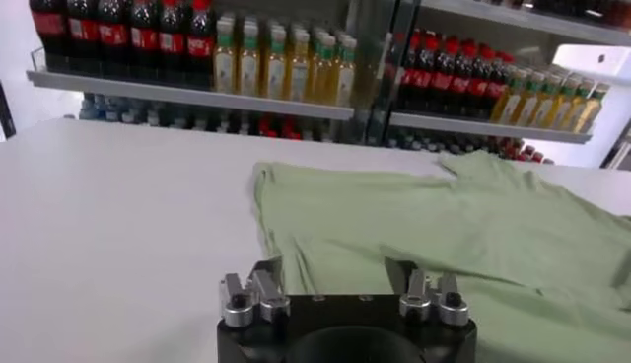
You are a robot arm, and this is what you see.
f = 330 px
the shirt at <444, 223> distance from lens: 16.0 inches
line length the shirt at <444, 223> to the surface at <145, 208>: 13.6 inches
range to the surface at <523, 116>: 46.4 inches
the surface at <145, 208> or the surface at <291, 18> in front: The surface at <145, 208>
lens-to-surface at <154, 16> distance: 32.9 inches
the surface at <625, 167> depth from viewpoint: 44.7 inches
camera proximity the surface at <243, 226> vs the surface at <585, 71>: The surface at <243, 226>
